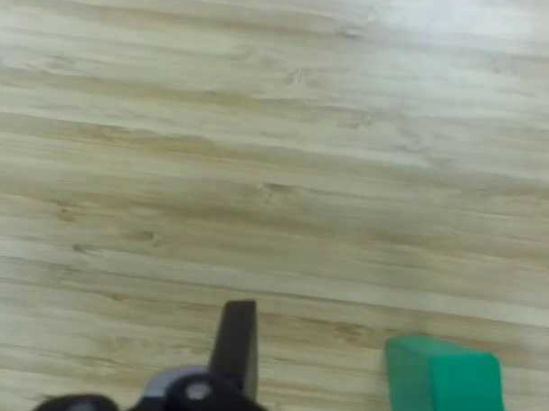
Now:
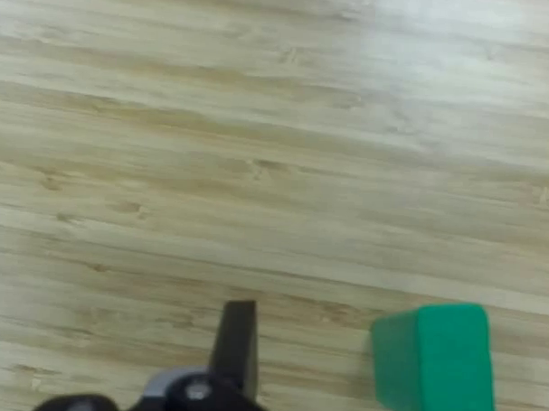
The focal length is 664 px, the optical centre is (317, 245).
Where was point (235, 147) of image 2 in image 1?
[245, 172]
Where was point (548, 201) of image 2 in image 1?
out of view
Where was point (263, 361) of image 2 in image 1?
[278, 381]
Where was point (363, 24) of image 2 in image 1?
[368, 41]
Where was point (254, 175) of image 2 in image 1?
[265, 199]
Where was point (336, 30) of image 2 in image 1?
[342, 48]
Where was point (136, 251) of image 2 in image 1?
[152, 279]
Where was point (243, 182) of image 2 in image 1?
[255, 207]
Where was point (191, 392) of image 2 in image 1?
on the gripper
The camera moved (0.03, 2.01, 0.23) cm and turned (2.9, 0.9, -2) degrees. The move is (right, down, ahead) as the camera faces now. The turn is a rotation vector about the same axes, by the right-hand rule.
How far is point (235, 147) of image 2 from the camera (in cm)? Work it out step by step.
Same point in image 1: (245, 172)
Lens distortion: small
Corrected for the turn = (245, 172) rotated by (-2.9, -0.9, 2) degrees = (237, 203)
Disparity in y = 203 - 147 = 56 px
Pixels from centre = 203 - 245 = -42 px
Depth = (focal length * move down - pixels from centre * move ahead) / disparity = (664 * 2.01 - (-42) * 0.23) / 56 = (1334.64 - (-9.66)) / 56 = 1344.3 / 56 = 24.0 cm
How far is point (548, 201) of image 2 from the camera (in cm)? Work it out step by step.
Same point in image 1: out of view, so can't triangulate
Depth by eye ≈ 24.1 cm
